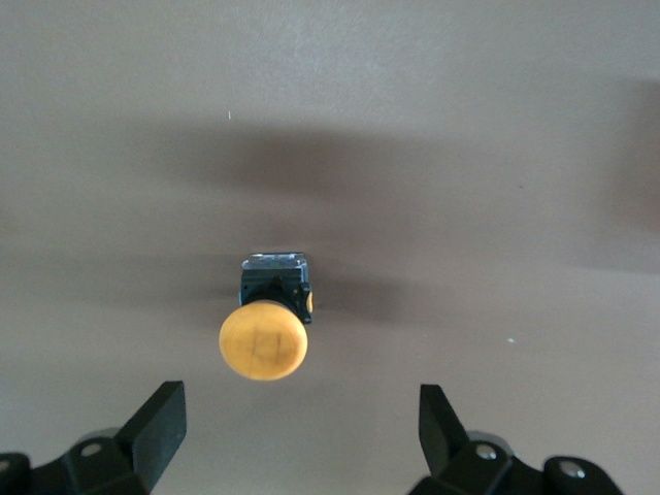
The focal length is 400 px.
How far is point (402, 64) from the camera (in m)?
0.21
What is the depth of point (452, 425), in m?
0.12
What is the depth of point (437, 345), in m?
0.27
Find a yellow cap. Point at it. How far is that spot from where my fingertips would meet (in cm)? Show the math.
Where the fingertips would meet: pixel (306, 394), depth ≈ 16.4 cm
Yellow cap: pixel (262, 339), depth ≈ 17.4 cm
Ahead = object depth − fingertip depth = 17.4 − 16.4 = 1.0 cm
Right of the fingertips ≈ -2.0 cm
Down from the fingertips ≈ -2.0 cm
Straight-line distance = √(ahead² + right² + down²) = √(1.0² + (-2.0)² + (-2.0)²) = 3.0 cm
